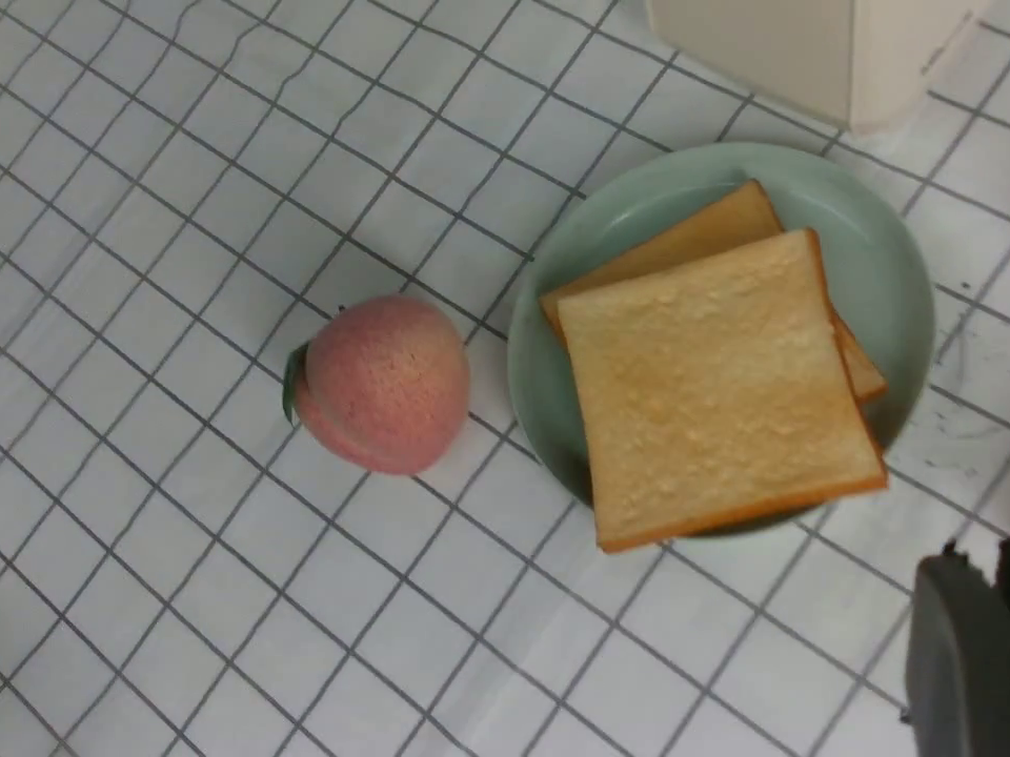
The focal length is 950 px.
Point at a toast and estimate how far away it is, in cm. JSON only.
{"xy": [728, 437], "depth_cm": 38.4}
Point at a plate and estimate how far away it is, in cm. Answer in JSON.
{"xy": [663, 190], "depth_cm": 45.1}
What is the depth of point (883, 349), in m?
0.405
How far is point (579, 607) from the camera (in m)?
0.418
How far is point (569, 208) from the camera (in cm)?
47.6
